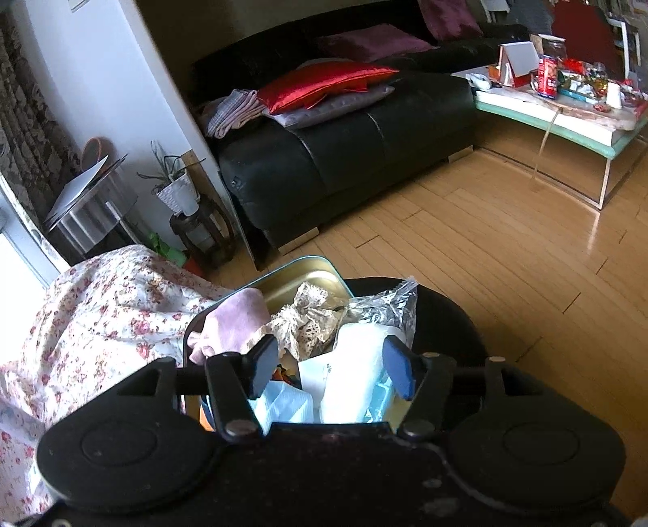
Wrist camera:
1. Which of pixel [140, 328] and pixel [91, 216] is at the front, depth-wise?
pixel [140, 328]
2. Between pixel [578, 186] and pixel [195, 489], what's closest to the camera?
pixel [195, 489]
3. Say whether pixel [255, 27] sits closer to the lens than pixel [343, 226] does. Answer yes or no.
no
